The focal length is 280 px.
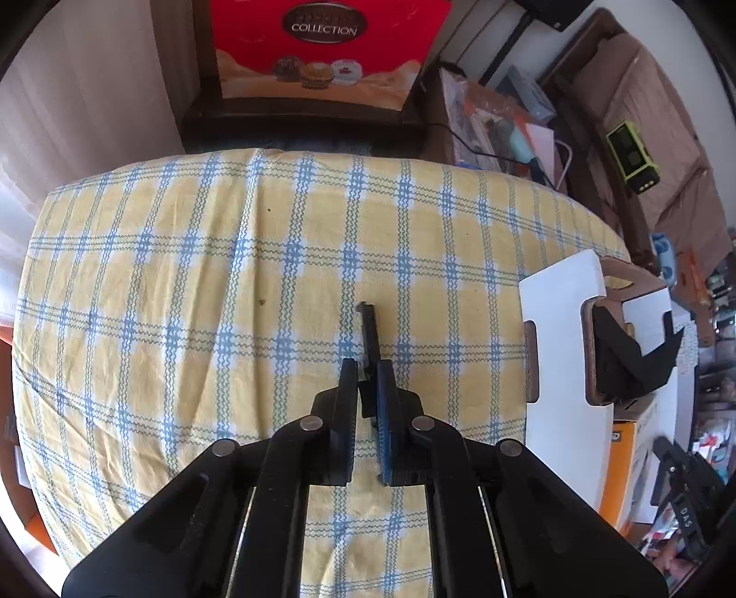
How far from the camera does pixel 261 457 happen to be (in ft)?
0.229

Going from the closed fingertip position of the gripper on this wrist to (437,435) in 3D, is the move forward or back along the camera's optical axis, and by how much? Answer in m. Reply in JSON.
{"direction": "back", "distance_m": 0.056}

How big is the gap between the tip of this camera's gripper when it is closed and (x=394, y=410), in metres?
0.043

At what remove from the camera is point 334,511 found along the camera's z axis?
11.1 centimetres

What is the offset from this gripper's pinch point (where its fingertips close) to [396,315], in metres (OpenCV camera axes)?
(0.016, -0.025, 0.014)

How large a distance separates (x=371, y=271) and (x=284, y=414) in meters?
0.083

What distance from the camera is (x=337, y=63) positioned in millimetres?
328

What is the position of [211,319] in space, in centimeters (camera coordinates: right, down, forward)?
(-7.3, 1.0, 12.1)

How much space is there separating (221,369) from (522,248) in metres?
0.201

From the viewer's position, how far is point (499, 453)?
0.215ft

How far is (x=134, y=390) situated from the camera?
3.96 inches

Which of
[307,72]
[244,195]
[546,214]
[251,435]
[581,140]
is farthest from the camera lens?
[581,140]

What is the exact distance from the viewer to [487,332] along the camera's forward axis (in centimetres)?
15.5

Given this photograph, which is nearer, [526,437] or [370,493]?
[370,493]

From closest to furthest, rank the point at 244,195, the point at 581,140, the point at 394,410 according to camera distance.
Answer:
the point at 394,410, the point at 244,195, the point at 581,140

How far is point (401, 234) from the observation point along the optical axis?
156 millimetres

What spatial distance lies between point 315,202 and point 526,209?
159 mm

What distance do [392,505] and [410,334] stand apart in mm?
92

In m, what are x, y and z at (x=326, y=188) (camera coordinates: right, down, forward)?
(-0.022, -0.060, 0.149)

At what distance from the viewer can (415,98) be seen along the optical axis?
0.459 meters

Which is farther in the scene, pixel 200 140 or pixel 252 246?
pixel 200 140

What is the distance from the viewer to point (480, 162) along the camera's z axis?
414 millimetres

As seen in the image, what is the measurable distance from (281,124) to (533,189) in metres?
0.404

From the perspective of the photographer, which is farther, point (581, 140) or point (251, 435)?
point (581, 140)

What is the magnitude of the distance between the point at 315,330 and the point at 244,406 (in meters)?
0.050

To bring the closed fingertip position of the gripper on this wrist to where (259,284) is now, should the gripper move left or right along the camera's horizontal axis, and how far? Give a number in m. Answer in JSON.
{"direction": "left", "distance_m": 0.051}

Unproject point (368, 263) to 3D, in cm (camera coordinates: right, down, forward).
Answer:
(0.2, -1.7, 14.7)
